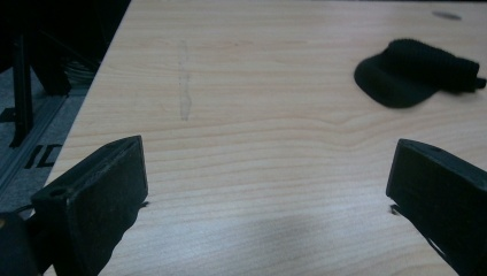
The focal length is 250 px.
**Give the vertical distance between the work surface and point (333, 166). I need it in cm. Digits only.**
0.0

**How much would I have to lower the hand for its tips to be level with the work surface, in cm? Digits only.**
4.2

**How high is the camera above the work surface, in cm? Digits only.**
12.5

